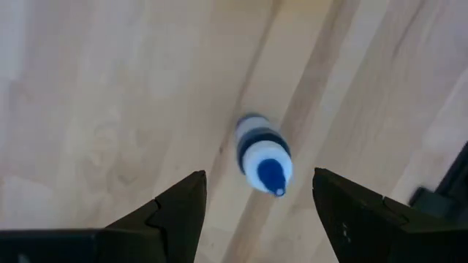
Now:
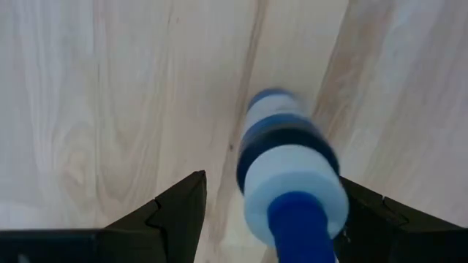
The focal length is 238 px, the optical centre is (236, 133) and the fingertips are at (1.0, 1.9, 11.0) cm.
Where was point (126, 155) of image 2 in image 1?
[138, 151]
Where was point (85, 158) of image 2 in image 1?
[106, 148]
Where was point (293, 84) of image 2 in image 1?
[268, 110]
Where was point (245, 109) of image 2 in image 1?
[234, 123]
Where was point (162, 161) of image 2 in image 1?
[168, 157]
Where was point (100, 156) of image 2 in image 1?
[119, 148]
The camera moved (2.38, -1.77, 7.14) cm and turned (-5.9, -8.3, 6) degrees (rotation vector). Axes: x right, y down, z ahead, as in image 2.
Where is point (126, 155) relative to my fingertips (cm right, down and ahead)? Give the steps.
In image 1: (138, 151)
Lens distortion: small
Corrected for the turn = (138, 151) rotated by (5.9, 8.3, -6) degrees = (178, 134)
Shift in x = 178 - 126 = 52 px
Pixels from centre = 178 - 236 = -58 px
Depth = (focal length * move right - pixels from centre * move ahead) / shift = (238 * 2.38 - (-58) * 7.14) / 52 = (566.44 - (-414.12)) / 52 = 980.56 / 52 = 18.9 cm
Right of the camera = (x - centre x) * depth / focal length = (126 - 236) * 18.9 / 238 = -8.7 cm
Down from the camera = (y - centre y) * depth / focal length = (155 - 133) * 18.9 / 238 = 1.7 cm
Offset = (right, down, depth) - fingertips = (-8.7, 1.7, 18.9) - (1.0, 1.9, 11.0) = (-9.7, -0.2, 7.9) cm
Would closing now pinch that exact spot? no
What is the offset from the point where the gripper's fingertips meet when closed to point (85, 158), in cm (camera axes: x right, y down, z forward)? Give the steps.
In image 1: (106, 148)
Lens distortion: small
Corrected for the turn = (106, 148) rotated by (5.9, 8.3, -6) degrees = (149, 134)
Shift in x = 149 - 85 = 64 px
Pixels from centre = 149 - 236 = -87 px
Depth = (focal length * move right - pixels from centre * move ahead) / shift = (238 * 2.38 - (-87) * 7.14) / 64 = (566.44 - (-621.18)) / 64 = 1187.62 / 64 = 18.6 cm
Right of the camera = (x - centre x) * depth / focal length = (85 - 236) * 18.6 / 238 = -11.8 cm
Down from the camera = (y - centre y) * depth / focal length = (158 - 133) * 18.6 / 238 = 2.0 cm
Offset = (right, down, depth) - fingertips = (-11.8, 2.0, 18.6) - (1.0, 1.9, 11.0) = (-12.8, 0.1, 7.6) cm
Would closing now pinch that exact spot? no
